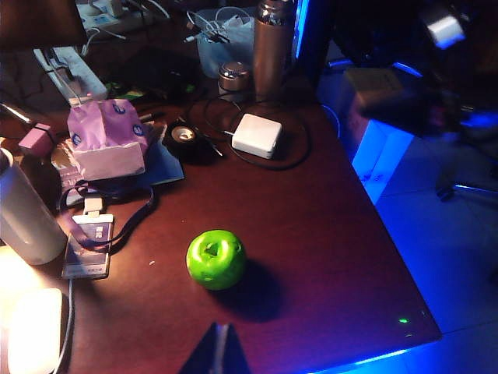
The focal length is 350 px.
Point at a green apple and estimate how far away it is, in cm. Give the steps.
Location: (215, 255)
Opposite edges: (186, 259), (245, 259)
Size in the image = 245 - 186 = 59 px
Actual size: about 7.9 cm
Depth = focal length * actual size / size in the image = 350 * 7.9 / 59 = 46.9 cm
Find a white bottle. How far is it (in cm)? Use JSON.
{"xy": [29, 229], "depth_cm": 46.0}
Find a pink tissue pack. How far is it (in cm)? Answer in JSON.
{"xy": [107, 134], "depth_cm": 55.3}
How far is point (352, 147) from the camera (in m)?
0.798
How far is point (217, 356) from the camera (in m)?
0.089
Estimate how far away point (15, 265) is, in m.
0.513
